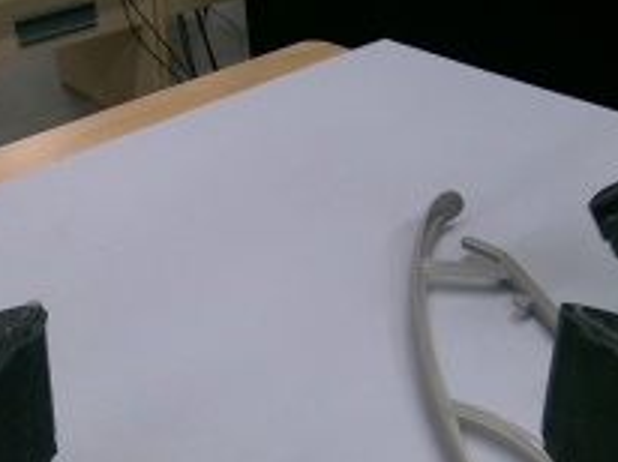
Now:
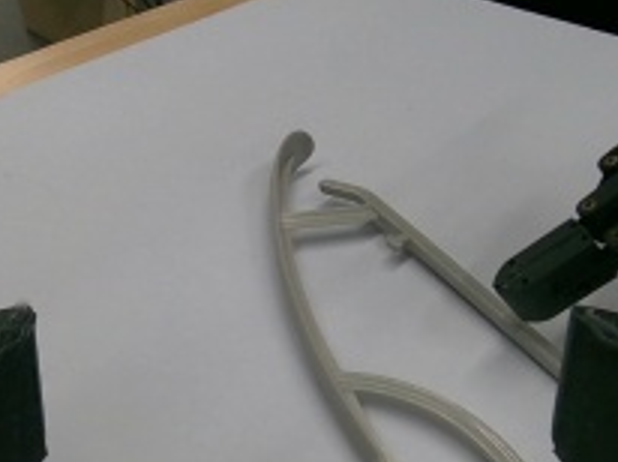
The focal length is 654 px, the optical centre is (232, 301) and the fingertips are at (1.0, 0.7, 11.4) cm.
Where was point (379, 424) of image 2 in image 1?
[473, 447]
